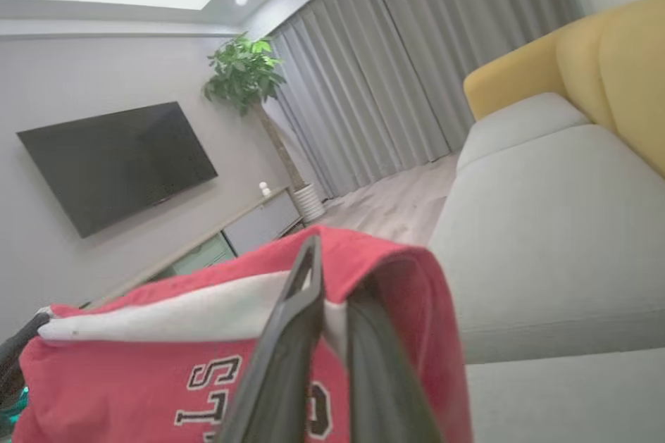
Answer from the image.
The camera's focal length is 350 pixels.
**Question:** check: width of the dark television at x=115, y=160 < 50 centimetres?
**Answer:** no

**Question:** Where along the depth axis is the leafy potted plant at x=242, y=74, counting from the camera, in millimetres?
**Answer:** It's about 3357 millimetres away.

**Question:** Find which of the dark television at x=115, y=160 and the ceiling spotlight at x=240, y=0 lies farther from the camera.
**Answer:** The ceiling spotlight lies farther out.

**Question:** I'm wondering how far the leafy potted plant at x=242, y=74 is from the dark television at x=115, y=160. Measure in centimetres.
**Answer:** Close to 151.8 centimetres.

